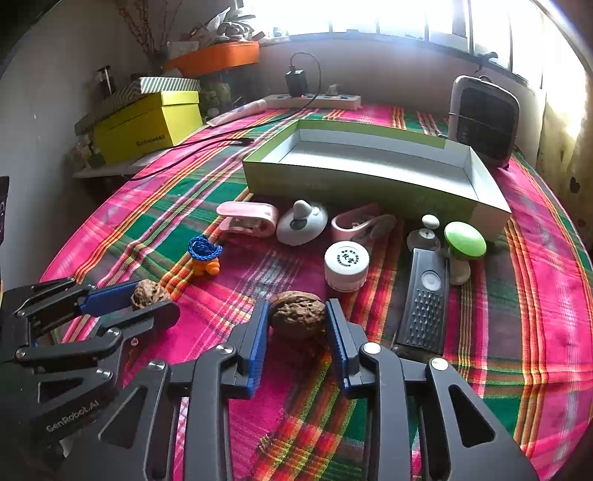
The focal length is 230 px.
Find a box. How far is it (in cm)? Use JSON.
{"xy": [159, 121], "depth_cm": 35.2}
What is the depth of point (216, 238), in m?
0.181
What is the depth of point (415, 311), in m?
0.099
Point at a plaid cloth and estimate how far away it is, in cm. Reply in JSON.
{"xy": [134, 238], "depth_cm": 20.0}
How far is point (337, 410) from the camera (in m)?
0.089
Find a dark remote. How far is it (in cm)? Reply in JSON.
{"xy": [421, 329], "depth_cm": 9.2}
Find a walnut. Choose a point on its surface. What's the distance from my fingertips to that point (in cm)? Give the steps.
Where the fingertips would meet: at (296, 311), depth ~ 12.9 cm
Walnut: at (297, 313), depth ~ 10.7 cm
Ahead = object depth - fingertip depth = 10.7 - 12.9 = -2.2 cm
Right of the fingertips ~ 0.0 cm
Down from the fingertips ~ -0.5 cm
Straight-line distance = sqrt(ahead**2 + right**2 + down**2) = sqrt((-2.2)**2 + 0.0**2 + (-0.5)**2) = 2.3 cm
